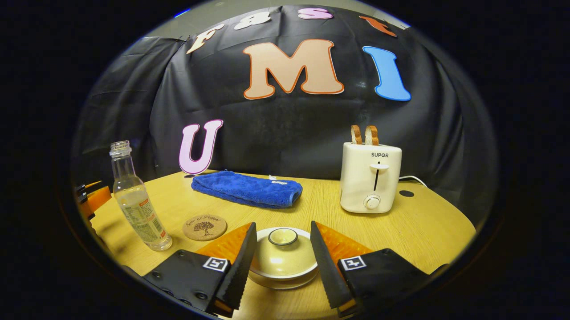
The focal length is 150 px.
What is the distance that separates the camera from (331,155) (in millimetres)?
570

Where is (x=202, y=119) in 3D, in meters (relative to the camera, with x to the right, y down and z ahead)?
(-0.463, -0.283, 0.667)

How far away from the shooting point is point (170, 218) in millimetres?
241

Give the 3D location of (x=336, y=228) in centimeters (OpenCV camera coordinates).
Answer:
(10.5, 15.1, 25.4)

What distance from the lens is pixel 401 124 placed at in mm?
435

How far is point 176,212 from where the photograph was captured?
0.908ft

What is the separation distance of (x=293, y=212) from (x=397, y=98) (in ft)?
2.117

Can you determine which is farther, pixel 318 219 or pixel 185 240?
pixel 318 219

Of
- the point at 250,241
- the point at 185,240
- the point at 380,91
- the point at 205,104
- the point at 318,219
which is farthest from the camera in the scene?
the point at 205,104

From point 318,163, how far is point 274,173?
21.0 cm

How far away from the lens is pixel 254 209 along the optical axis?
33.7cm

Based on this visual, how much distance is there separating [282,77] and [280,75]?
0.015 metres

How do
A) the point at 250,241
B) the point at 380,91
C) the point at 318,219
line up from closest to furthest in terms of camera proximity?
the point at 250,241 → the point at 318,219 → the point at 380,91

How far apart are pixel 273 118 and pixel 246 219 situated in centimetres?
45.5

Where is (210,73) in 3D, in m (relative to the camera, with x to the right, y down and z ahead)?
(-0.406, -0.561, 0.545)

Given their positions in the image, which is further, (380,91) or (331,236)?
(380,91)

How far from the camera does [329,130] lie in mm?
538

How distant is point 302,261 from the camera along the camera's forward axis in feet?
0.356

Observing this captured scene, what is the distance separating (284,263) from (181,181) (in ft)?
2.106

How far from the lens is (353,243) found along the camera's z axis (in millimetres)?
88

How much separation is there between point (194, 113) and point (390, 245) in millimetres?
1018

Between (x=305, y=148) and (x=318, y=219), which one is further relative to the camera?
(x=305, y=148)

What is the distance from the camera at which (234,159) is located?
0.693 m
